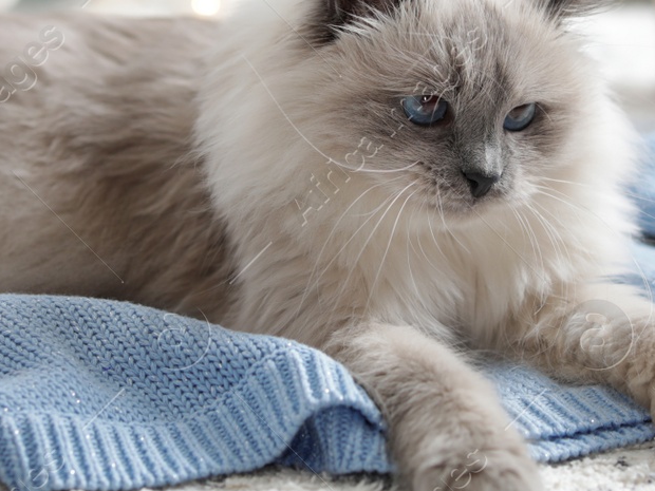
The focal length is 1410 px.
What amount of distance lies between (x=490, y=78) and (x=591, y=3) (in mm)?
148

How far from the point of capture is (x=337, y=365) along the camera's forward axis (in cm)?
116

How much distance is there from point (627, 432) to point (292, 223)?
0.34 metres

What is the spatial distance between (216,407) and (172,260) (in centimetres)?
23

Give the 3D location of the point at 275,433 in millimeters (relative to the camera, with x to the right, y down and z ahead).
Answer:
(-41, 148, 1142)

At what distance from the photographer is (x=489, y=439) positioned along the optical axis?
1109 mm

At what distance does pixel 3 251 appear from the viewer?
139 cm

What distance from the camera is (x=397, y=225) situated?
126 centimetres

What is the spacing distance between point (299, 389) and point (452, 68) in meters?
0.30

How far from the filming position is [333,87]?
4.02 ft

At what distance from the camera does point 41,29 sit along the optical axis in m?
1.49

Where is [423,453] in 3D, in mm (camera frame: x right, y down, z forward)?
(74, 160, 1105)

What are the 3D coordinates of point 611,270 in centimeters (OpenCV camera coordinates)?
(27, 2, 136)

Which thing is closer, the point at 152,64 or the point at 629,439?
the point at 629,439

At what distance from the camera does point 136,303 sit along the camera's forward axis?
1370mm

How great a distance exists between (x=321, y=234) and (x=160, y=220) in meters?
0.20

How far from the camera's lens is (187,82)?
1.40 m

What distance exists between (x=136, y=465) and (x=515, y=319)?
0.39 metres

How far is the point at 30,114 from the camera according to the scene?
55.2 inches

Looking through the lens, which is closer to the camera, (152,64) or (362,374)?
(362,374)
